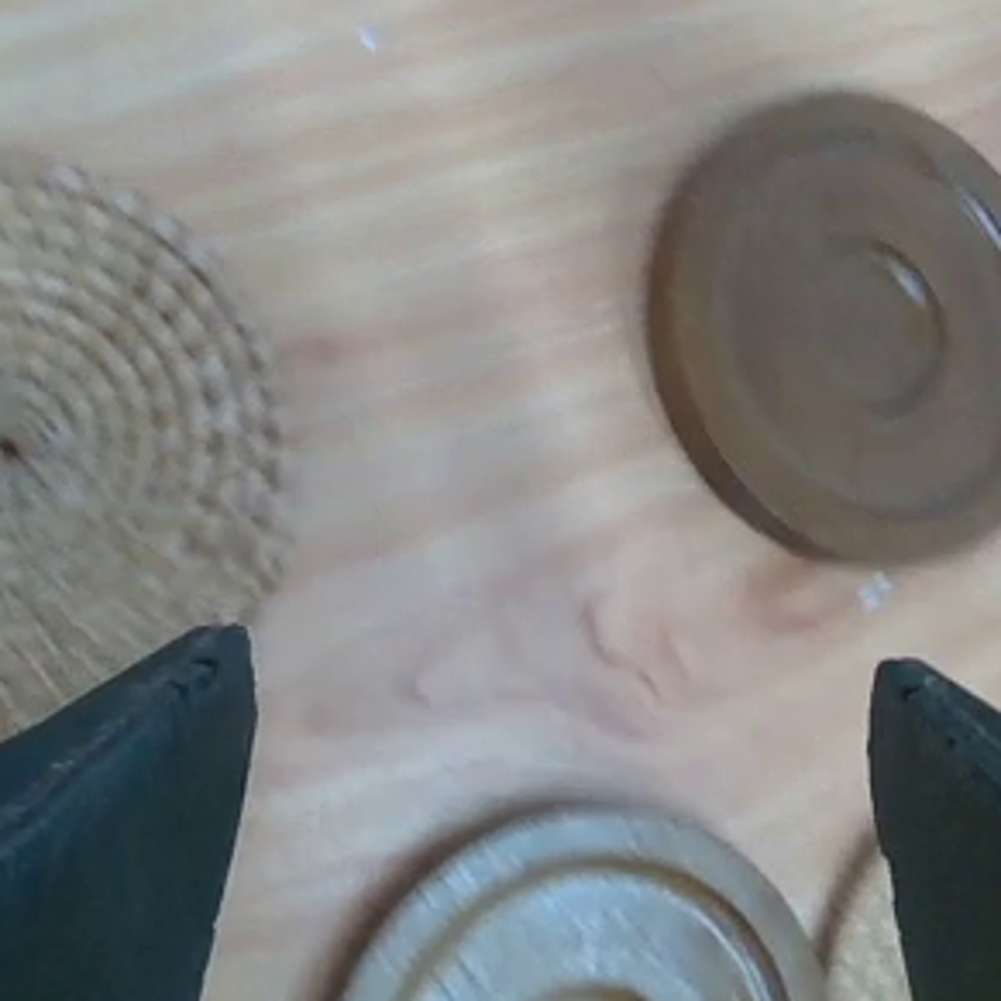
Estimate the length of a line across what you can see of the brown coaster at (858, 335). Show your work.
Actual size ≈ 10.6 cm
Opposite edges: (781, 108), (930, 555)
Size in the image = √((930 − 781)² + (555 − 108)²) = 471 px
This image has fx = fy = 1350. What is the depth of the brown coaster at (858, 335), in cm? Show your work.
Depth = focal length × actual size ÷ size in the image = 1350 × 10.6 ÷ 471 = 30.4 cm
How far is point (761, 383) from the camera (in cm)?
29.1
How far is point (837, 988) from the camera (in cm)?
29.1
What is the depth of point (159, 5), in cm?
25.9
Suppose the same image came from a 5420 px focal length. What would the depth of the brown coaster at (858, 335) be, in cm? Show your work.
Depth = focal length × actual size ÷ size in the image = 5420 × 10.6 ÷ 471 = 122.0 cm
